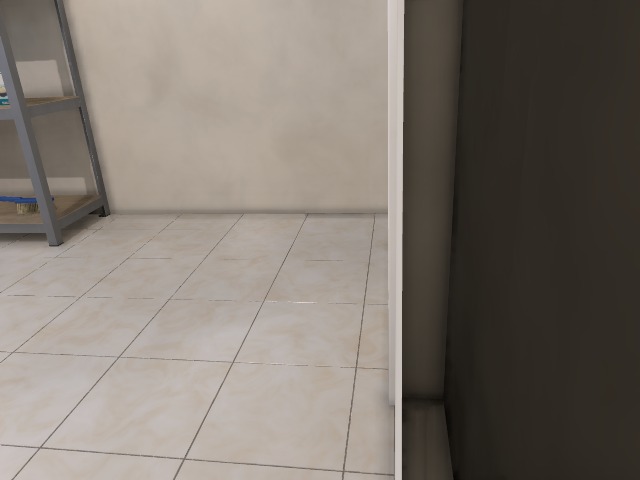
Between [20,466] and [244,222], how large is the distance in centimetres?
133.5

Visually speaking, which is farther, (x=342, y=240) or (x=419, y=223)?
(x=342, y=240)

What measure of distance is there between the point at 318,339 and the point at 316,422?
0.30m

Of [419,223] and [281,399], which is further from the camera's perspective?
[281,399]

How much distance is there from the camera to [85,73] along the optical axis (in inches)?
83.05

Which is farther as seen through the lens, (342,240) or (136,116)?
(136,116)

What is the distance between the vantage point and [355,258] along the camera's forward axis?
5.656ft

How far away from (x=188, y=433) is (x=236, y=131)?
142.0 centimetres

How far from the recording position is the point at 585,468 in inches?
10.27

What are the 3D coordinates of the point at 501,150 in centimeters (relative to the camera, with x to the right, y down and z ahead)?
(17.5, -8.6, 47.3)

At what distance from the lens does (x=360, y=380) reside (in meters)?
1.10

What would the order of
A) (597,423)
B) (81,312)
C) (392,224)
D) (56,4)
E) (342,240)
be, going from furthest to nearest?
(56,4)
(342,240)
(81,312)
(392,224)
(597,423)

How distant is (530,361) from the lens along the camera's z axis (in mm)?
368

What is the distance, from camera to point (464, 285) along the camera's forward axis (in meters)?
0.72

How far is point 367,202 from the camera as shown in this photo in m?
2.15

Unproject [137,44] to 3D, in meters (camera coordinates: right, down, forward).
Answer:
(-0.756, -0.809, 2.031)

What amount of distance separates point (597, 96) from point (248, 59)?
6.274 feet

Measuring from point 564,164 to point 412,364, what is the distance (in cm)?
77.8

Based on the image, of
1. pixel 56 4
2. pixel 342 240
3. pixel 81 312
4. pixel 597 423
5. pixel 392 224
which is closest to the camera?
pixel 597 423

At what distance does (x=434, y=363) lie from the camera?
1002mm

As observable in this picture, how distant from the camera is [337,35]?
6.261ft

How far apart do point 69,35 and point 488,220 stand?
211.8cm

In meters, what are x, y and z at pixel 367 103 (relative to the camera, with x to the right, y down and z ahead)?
(0.193, -0.553, 1.989)
